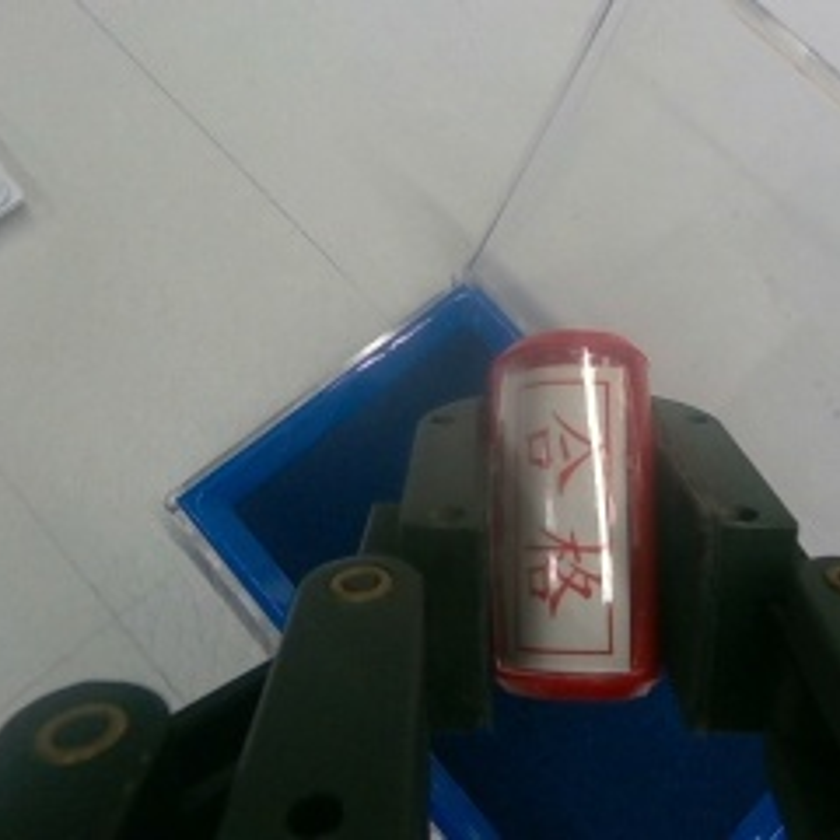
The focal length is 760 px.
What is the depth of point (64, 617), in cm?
16.5
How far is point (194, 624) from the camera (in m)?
0.167
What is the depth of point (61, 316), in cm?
18.6
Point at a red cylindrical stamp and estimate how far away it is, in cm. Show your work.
Position in the image: (572, 393)
Edges: (567, 330), (577, 698)
Span in pixels = √((577 - 567)² + (698 - 330)²) = 368 px
Physical span ≈ 4.3 cm
Depth = focal length · physical span / span in pixels = 760 · 4.3 / 368 = 8.9 cm
